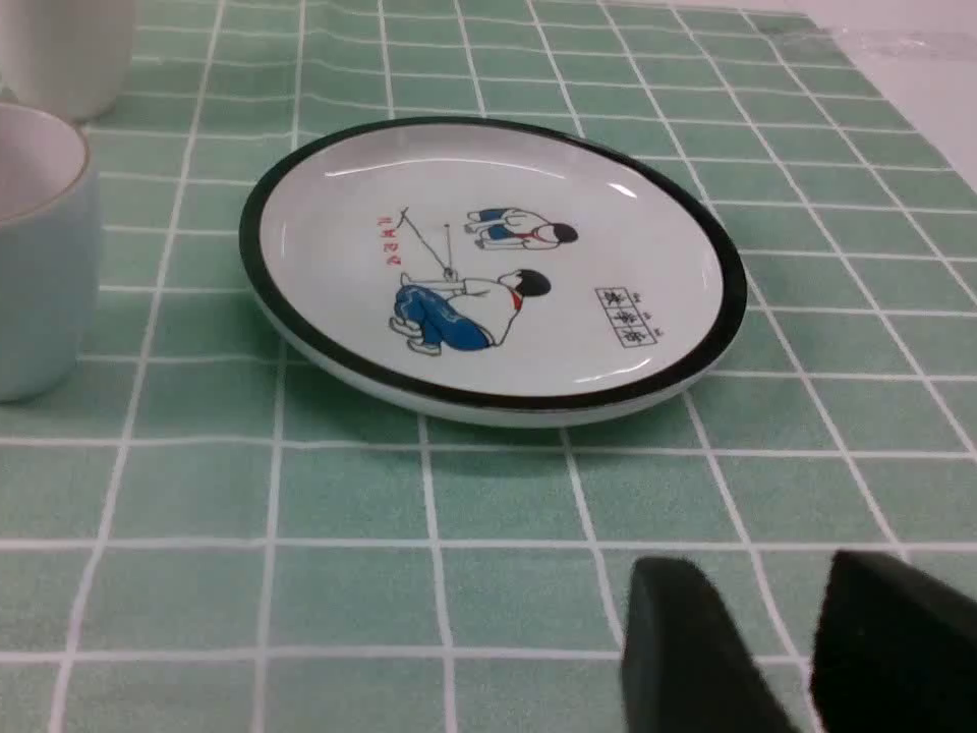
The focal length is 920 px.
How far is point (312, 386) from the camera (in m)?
0.32
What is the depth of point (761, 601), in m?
0.27
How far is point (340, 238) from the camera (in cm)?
37.4
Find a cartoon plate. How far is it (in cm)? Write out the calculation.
Position in the image: (493, 271)
Endpoints: (241, 241), (745, 304)
Span in the image = sqrt((745 - 241)**2 + (304 - 241)**2) = 508 px
Real span ~ 18.7 cm
Distance = focal length * real span / span in the image = 920 * 18.7 / 508 = 33.9 cm
